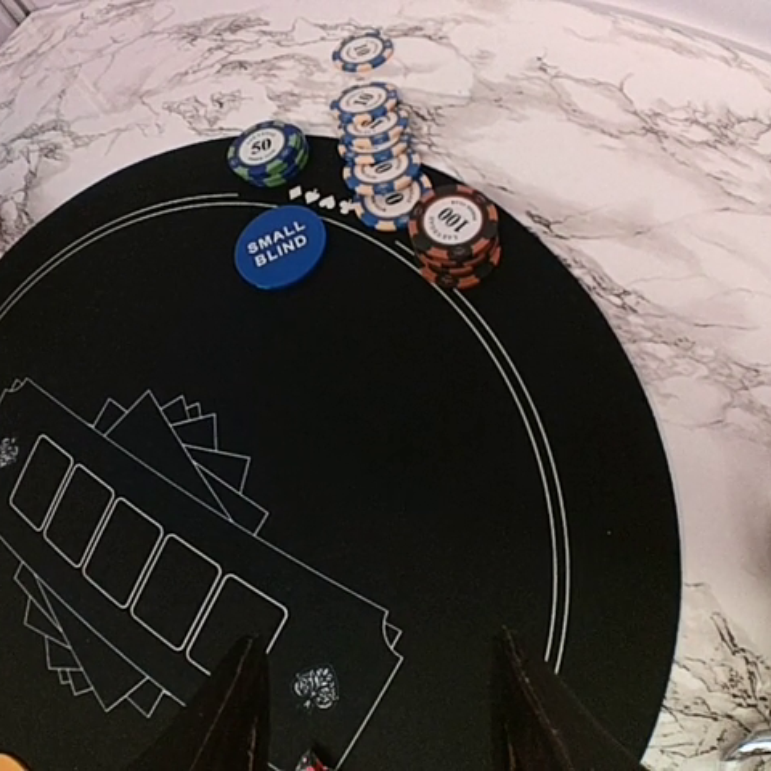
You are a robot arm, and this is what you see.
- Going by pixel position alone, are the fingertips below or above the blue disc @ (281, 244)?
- Below
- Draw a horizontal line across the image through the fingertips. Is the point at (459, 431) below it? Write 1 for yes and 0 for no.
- 0
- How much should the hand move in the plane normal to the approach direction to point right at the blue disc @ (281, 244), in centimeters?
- Left by 4.6 centimeters, up by 3.1 centimeters
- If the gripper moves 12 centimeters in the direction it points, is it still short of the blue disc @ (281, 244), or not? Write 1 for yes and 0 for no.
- 1
